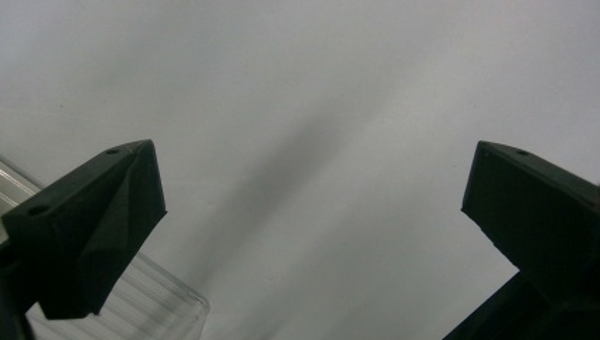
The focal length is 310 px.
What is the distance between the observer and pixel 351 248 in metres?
0.18

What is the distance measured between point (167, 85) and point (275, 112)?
55mm

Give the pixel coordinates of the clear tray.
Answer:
(170, 312)

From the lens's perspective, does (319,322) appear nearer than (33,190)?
No

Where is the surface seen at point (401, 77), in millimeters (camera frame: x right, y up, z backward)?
(53, 49, -160)

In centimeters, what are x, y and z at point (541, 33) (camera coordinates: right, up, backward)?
(12.8, 7.3, -16.1)

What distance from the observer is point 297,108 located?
159 millimetres

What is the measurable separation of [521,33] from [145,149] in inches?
7.43

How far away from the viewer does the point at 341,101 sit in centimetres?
16.0

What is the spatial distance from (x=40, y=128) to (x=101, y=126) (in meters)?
0.03

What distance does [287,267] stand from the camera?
17.8 cm

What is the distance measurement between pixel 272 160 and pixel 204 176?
0.04 m

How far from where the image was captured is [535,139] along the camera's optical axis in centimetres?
17.4

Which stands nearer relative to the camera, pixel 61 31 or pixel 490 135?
pixel 61 31

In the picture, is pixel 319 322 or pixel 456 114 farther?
pixel 319 322

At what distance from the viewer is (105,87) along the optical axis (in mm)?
149

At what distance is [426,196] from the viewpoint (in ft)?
0.58

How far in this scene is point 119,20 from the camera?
144 mm
